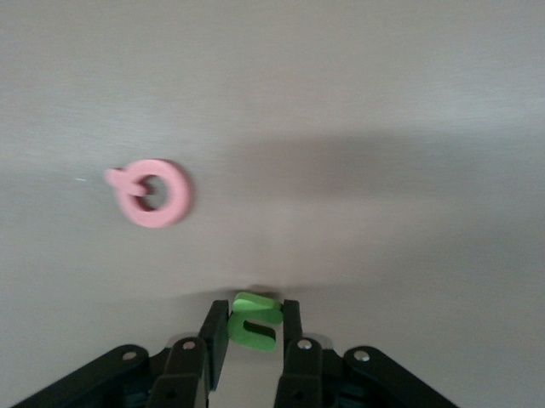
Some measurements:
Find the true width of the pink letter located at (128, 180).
3.4 cm
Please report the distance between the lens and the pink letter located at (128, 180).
15.5 cm
